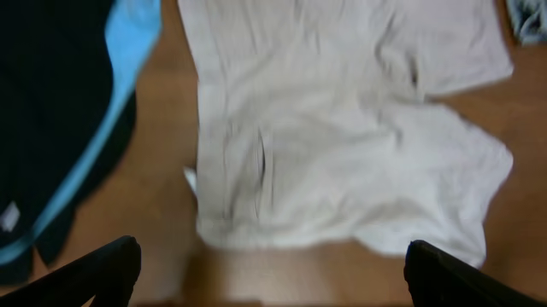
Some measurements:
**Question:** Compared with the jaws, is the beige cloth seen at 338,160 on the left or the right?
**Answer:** right

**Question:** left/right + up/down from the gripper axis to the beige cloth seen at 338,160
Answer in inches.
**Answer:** 4.0 right and 5.3 down

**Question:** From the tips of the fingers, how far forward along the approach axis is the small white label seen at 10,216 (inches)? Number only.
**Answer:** 8.5

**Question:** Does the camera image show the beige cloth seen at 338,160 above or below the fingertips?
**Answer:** above

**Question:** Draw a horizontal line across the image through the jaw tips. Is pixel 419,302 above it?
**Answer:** no

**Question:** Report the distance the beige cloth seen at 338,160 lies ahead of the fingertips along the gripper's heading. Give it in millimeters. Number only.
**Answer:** 327

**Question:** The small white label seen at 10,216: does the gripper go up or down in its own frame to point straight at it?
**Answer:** down

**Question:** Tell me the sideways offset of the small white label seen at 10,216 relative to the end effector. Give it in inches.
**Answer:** 13.7 left

